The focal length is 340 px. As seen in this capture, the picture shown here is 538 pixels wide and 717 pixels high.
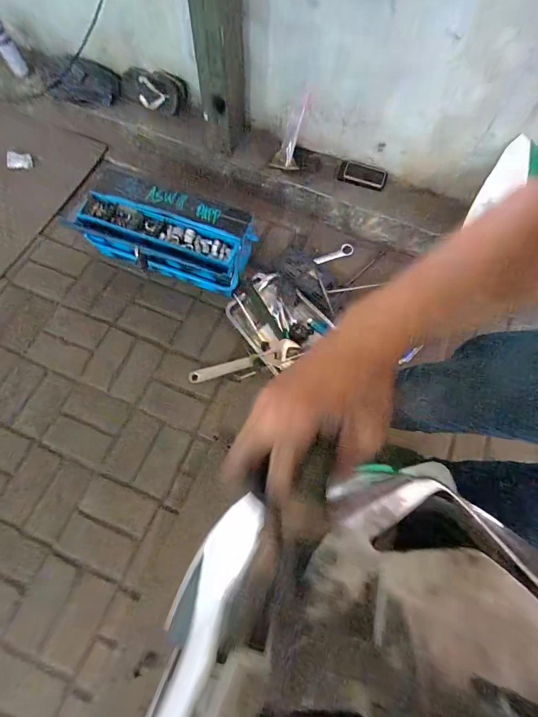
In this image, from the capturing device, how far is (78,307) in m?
1.152

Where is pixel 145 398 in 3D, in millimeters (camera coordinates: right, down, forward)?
(-394, 129, 1079)

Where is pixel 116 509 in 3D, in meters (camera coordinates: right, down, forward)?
(-0.434, 0.432, 0.961)

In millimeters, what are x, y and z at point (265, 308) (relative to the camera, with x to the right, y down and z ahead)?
(-14, -177, 1189)

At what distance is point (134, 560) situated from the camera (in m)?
0.919

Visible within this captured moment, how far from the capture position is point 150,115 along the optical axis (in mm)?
1400

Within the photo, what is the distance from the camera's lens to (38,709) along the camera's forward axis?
0.799 meters

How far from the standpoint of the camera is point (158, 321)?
3.878 ft

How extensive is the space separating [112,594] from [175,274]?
3.138ft

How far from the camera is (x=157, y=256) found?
1109 mm

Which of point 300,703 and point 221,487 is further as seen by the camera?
point 221,487

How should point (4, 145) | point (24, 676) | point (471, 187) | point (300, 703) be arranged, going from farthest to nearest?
point (4, 145) > point (471, 187) > point (24, 676) > point (300, 703)

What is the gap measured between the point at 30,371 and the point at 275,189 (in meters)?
1.083

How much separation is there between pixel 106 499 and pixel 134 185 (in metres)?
0.992

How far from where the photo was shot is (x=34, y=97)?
4.526ft

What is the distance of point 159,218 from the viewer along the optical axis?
109.6cm

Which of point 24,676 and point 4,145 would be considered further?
point 4,145

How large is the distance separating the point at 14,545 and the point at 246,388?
30.00 inches

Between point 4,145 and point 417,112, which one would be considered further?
point 4,145

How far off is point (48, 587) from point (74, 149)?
1.721 meters

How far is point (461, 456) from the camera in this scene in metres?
0.886

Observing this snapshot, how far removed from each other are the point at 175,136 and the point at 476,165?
1.115 meters

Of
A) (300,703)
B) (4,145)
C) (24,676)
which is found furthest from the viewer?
(4,145)
